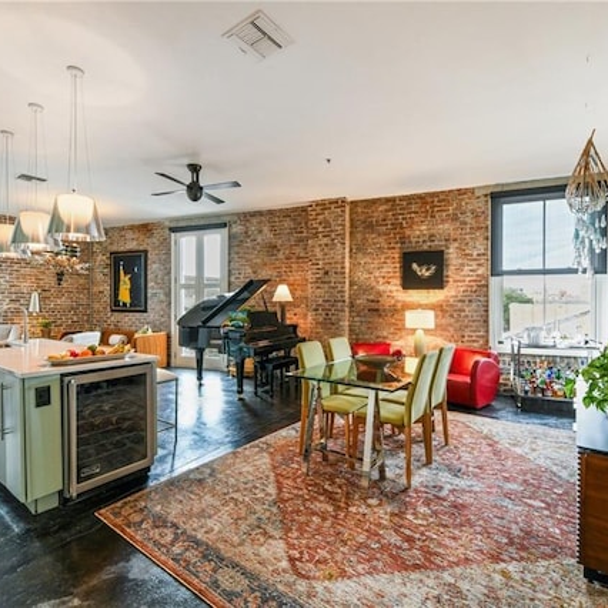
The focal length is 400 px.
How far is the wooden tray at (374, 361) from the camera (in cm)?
355.1
